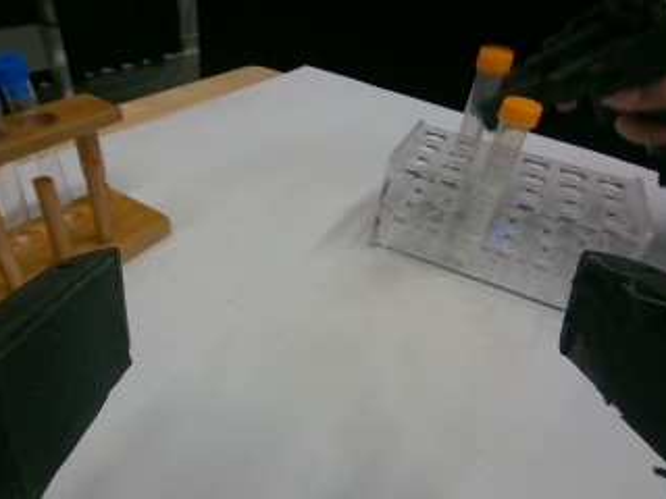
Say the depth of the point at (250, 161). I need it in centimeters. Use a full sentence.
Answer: The camera sees the point at (250, 161) at a depth of 42.0cm.
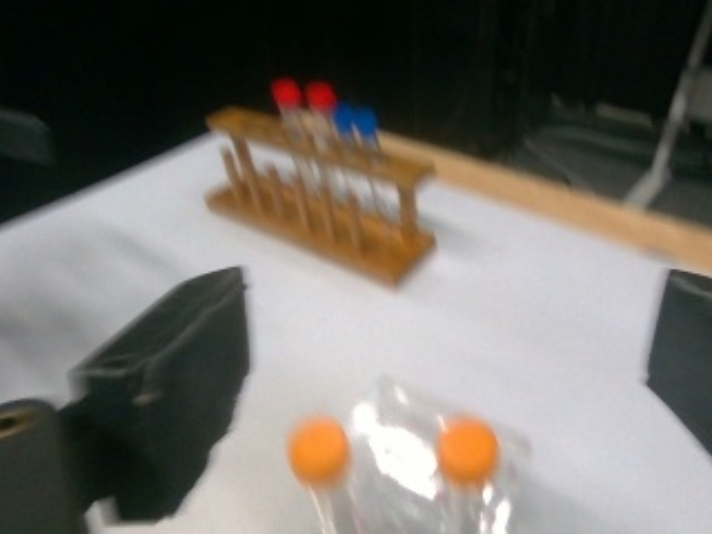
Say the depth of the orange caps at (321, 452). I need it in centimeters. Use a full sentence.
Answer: The camera sees the orange caps at (321, 452) at a depth of 16.6cm.
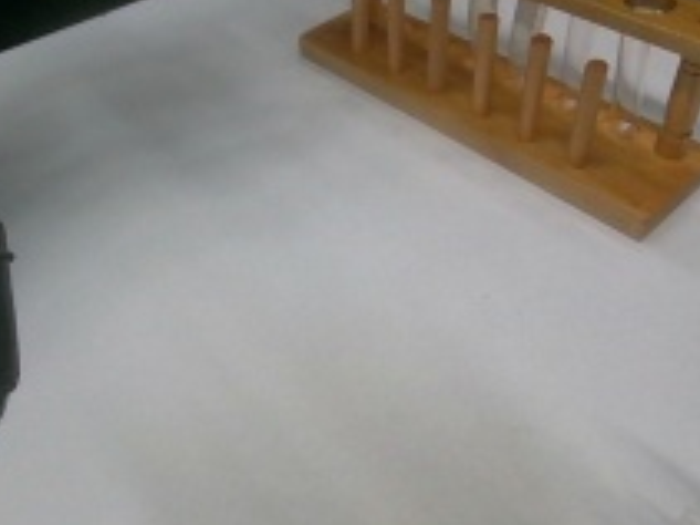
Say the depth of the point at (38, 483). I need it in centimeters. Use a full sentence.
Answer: The camera sees the point at (38, 483) at a depth of 26.6cm.
